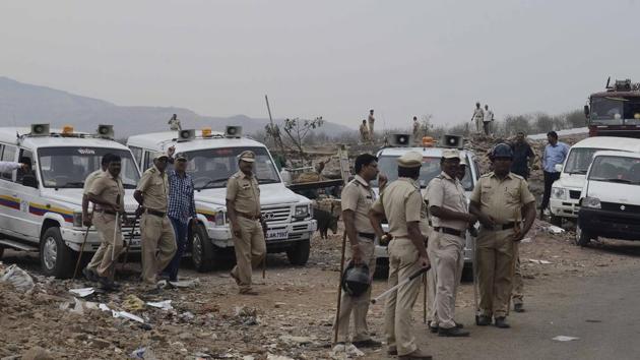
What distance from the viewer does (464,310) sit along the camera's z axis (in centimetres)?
1153

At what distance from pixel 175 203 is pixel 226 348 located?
171 inches

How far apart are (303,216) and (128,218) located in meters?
2.82

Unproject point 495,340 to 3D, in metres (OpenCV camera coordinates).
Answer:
(1.70, 1.55, 9.64)

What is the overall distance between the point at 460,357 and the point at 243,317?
284 centimetres

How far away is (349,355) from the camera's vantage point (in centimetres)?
899

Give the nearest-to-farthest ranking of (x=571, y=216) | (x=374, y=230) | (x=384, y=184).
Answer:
1. (x=374, y=230)
2. (x=384, y=184)
3. (x=571, y=216)

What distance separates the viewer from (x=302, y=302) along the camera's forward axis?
39.6ft

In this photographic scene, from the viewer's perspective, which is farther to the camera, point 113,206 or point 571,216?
point 571,216

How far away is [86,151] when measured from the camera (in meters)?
14.5

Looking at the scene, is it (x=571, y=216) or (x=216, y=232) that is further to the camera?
(x=571, y=216)

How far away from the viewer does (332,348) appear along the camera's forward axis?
30.3 feet

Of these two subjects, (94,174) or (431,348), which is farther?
(94,174)

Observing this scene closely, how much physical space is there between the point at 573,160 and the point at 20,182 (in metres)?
11.4

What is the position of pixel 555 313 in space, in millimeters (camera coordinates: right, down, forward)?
(2658, 1510, 11258)

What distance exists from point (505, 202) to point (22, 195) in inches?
287

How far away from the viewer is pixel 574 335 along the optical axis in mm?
9891

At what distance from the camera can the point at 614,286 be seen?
13867mm

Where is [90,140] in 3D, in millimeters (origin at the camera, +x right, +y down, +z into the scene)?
(-3435, -587, 14938)

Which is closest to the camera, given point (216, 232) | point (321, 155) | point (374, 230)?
point (374, 230)

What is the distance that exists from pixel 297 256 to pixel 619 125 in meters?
14.1

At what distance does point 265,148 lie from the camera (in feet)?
52.9

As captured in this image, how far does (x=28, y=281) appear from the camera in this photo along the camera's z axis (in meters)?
11.0
